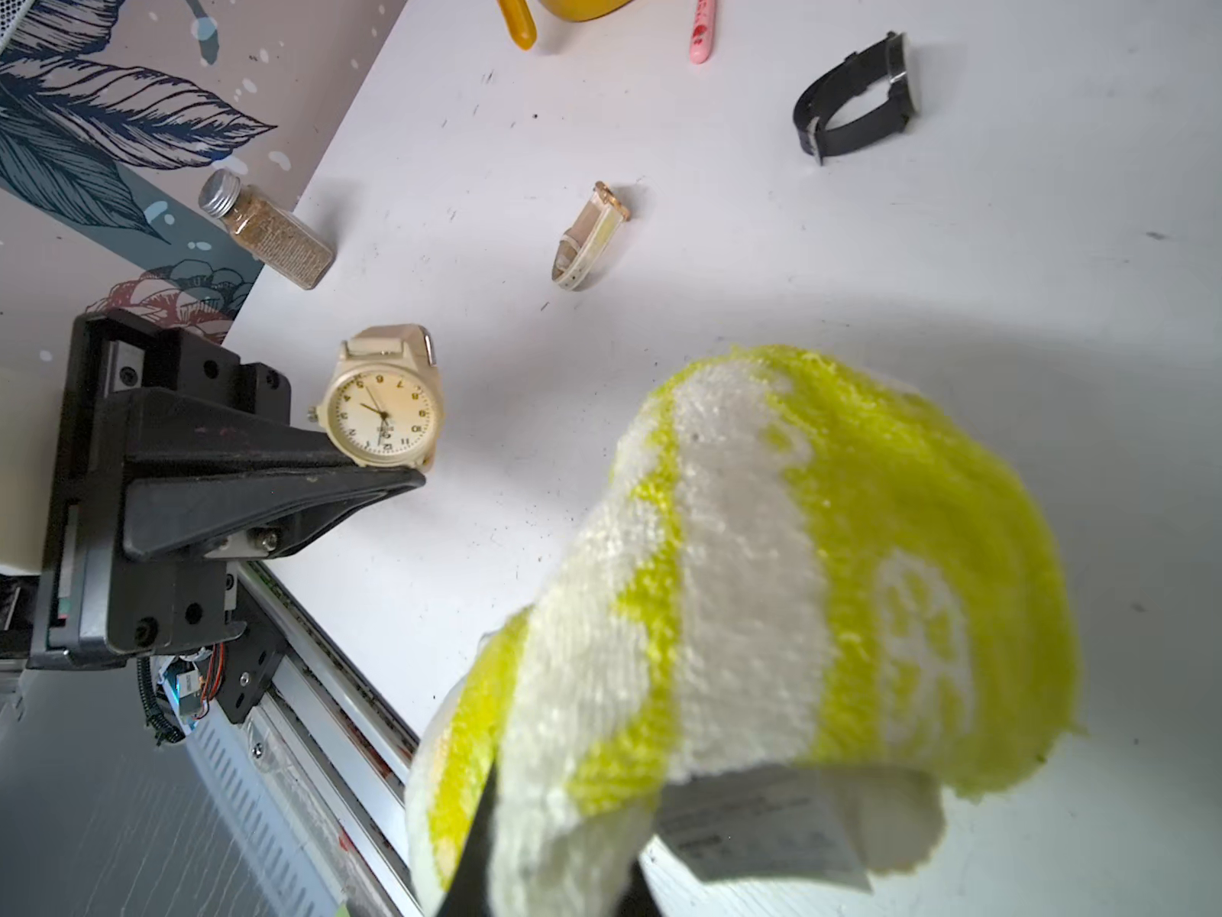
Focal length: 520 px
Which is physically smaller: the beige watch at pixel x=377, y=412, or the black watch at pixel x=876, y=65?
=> beige watch
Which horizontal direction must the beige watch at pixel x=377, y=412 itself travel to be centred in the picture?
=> right
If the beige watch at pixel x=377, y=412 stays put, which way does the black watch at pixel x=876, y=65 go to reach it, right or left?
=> left
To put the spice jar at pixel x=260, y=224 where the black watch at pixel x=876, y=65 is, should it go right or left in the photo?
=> right
